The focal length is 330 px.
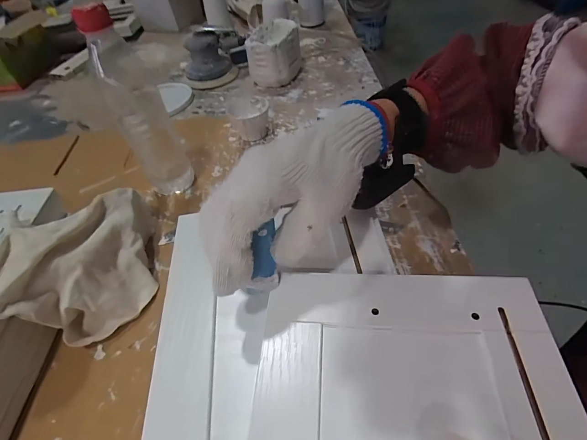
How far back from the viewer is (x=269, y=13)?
29.36 inches

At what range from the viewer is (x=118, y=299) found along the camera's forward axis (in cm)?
31.8

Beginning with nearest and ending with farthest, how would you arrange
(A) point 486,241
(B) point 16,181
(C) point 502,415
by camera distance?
(C) point 502,415
(B) point 16,181
(A) point 486,241

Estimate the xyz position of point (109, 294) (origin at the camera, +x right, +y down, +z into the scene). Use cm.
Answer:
(-17.7, 7.2, 31.2)

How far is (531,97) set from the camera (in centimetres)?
23.8

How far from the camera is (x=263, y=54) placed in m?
0.580

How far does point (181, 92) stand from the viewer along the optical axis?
665mm

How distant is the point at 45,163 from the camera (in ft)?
1.844

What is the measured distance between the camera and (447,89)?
247 millimetres

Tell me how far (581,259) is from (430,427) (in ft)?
4.350

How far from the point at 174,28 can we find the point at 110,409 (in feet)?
3.120

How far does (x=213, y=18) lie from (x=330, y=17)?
0.310 metres

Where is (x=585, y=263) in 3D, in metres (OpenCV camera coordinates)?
(1.009, 0.149, 1.125)

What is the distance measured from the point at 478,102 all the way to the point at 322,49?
0.569 meters

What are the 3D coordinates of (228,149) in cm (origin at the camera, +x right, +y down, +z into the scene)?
(-10.1, -10.9, 50.7)

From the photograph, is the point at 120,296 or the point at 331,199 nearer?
the point at 331,199

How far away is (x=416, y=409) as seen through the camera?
7.24 inches

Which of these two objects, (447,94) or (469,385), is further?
(447,94)

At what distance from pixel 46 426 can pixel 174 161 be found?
0.970ft

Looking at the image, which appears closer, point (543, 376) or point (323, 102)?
point (543, 376)

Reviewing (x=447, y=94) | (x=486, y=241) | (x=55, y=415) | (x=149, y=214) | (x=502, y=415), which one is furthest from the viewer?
(x=486, y=241)

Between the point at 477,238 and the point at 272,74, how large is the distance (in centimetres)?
98.1

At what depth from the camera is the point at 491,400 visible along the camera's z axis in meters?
0.182
